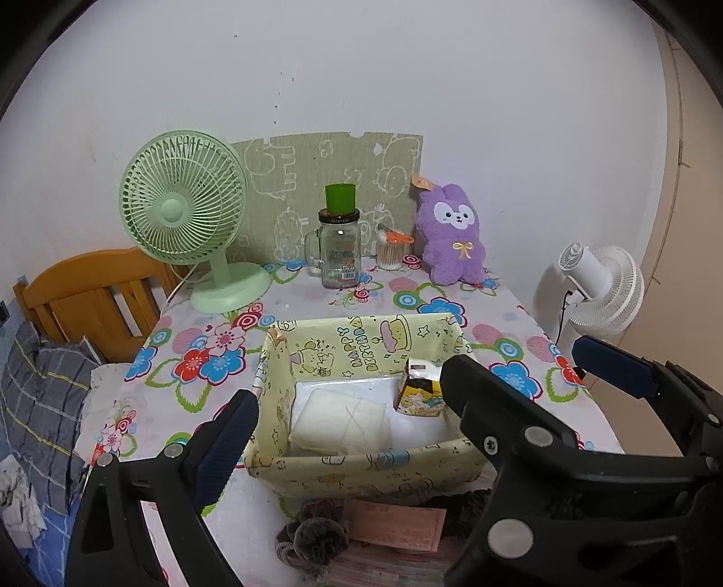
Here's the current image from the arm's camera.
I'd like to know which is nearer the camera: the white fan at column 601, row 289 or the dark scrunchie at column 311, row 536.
the dark scrunchie

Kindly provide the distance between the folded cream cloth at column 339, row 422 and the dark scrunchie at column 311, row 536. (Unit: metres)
roughly 0.119 metres

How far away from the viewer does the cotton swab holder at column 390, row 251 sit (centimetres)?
roughly 55.5 centimetres

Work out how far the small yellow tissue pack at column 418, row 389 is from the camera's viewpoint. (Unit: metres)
roughly 0.255 metres

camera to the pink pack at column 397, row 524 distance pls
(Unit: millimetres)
roughly 182 millimetres

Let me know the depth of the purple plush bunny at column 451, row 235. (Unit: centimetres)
roughly 50.7 centimetres

